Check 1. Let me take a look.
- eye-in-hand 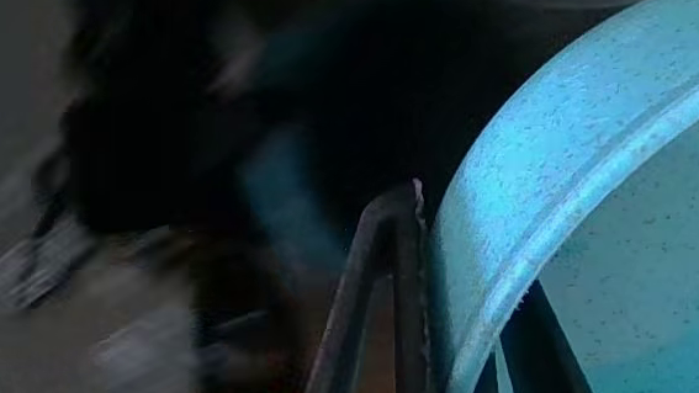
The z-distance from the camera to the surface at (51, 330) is nineteen centimetres.
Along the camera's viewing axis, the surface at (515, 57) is twenty centimetres out.
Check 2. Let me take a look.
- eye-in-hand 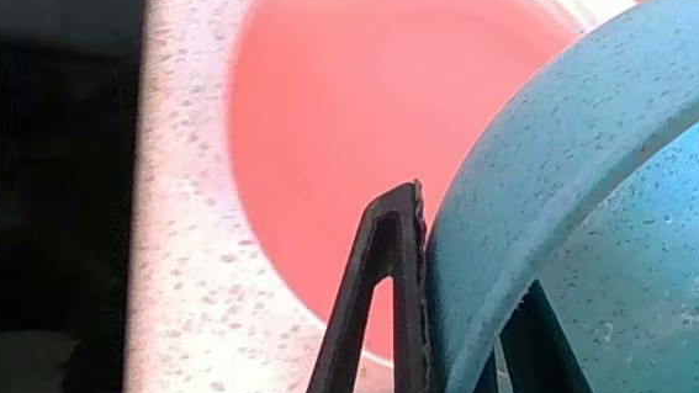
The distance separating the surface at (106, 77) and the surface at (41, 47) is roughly three centimetres.
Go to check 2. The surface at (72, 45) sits thirty-two centimetres from the camera.
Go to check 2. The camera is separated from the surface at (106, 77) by thirty-two centimetres.
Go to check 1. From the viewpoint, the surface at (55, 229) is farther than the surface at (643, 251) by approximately four centimetres.
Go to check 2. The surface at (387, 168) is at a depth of thirty-five centimetres.
